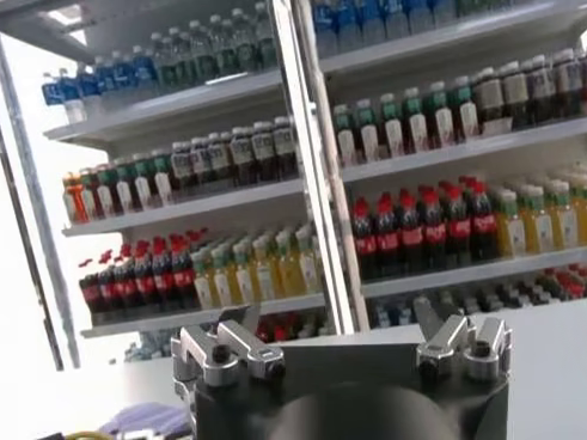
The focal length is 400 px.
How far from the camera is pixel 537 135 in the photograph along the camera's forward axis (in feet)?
3.44

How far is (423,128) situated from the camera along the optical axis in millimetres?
1149

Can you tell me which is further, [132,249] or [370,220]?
[132,249]

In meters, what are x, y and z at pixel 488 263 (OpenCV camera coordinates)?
(0.559, 0.125, 1.088)

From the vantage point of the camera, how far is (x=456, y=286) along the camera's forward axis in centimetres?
130.2

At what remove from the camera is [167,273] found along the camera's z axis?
4.434 feet

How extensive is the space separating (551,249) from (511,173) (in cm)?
40.8

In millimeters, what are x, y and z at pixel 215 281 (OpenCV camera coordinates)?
(-249, 200, 1313)

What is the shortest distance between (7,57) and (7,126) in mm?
338

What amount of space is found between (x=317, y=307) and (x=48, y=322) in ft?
2.92

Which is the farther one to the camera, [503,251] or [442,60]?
[442,60]

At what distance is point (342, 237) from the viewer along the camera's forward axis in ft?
3.81

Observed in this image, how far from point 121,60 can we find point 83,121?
246 mm

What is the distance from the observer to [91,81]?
1420mm

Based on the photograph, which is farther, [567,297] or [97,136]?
[97,136]

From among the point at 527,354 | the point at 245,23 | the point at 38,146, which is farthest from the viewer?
the point at 38,146

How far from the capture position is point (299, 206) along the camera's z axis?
1.56m

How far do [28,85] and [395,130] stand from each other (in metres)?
1.97

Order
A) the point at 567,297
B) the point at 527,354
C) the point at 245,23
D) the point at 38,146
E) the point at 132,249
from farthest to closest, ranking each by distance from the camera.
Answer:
the point at 38,146 → the point at 132,249 → the point at 245,23 → the point at 567,297 → the point at 527,354

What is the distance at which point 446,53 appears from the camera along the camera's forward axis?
4.095ft

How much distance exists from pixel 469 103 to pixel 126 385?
3.568 ft

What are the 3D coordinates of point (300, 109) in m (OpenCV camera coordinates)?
(0.022, -0.301, 1.088)

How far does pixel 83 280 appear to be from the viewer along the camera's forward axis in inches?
56.00
